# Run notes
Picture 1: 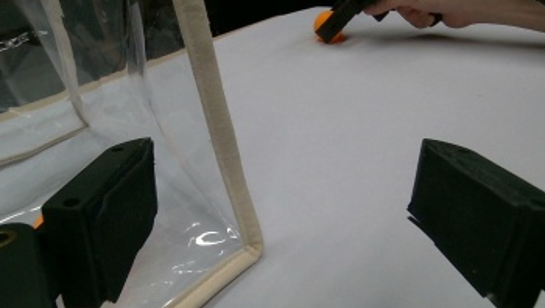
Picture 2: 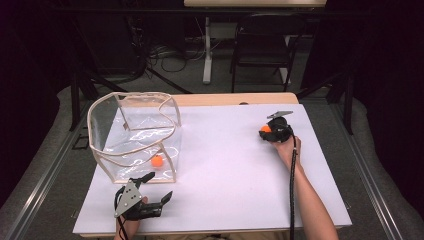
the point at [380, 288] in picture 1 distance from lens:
15.8 cm.
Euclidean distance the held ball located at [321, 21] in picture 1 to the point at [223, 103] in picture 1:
36.6 cm.
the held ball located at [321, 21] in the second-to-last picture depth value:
45.9 cm.
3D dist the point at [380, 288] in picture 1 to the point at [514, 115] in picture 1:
21.1 cm.
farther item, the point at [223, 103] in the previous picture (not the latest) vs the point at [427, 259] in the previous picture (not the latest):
The point at [427, 259] in the previous picture (not the latest).
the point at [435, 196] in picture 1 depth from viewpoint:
9.3 cm.
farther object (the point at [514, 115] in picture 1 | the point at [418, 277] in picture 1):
The point at [514, 115] in picture 1.
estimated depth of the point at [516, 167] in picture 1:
22.4 cm.
